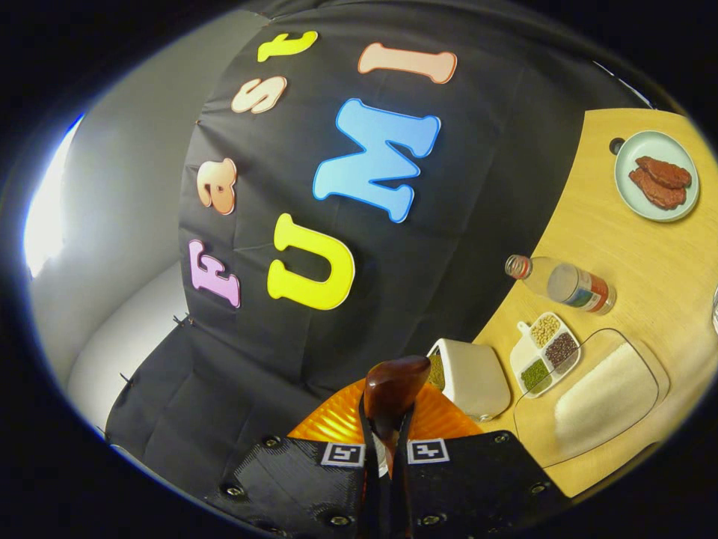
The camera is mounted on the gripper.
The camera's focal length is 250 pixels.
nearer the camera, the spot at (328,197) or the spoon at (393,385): spoon at (393,385)
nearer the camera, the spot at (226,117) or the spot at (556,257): spot at (556,257)
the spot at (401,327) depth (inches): 31.3
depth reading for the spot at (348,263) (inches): 29.5
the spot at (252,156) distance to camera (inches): 27.5
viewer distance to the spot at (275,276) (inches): 33.7
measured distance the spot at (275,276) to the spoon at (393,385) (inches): 32.8
